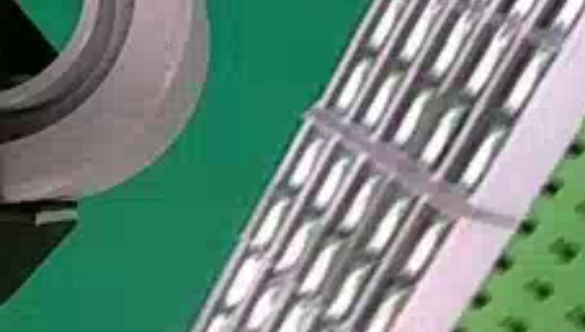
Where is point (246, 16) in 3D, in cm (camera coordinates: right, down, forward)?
(-4.3, -13.9, 51.6)

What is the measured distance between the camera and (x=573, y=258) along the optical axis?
23.17 inches

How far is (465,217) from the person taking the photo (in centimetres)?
50.4

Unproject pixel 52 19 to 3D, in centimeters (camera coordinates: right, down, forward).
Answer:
(-17.5, -10.7, 40.4)

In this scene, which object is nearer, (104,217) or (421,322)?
(104,217)

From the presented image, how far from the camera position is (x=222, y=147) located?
0.578 m

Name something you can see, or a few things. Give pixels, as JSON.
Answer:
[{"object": "ring", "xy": [161, 42]}]

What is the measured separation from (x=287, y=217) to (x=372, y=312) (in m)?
0.145

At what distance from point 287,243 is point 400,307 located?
15.2 cm

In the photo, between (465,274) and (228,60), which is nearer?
(228,60)

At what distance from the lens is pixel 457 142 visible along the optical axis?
0.519 meters

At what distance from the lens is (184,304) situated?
25.91 inches

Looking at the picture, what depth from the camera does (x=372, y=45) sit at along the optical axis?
59.7 cm

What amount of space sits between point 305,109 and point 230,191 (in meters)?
0.125

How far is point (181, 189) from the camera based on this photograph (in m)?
0.568

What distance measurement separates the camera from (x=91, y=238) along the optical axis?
1.722 ft

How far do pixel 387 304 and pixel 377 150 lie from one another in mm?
153

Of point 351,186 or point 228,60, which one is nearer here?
point 228,60
